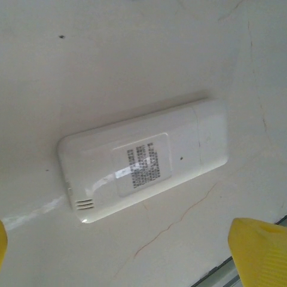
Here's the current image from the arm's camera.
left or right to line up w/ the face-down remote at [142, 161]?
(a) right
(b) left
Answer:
(a) right
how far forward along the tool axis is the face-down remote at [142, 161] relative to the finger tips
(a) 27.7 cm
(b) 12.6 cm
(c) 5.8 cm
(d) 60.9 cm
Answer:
(c) 5.8 cm
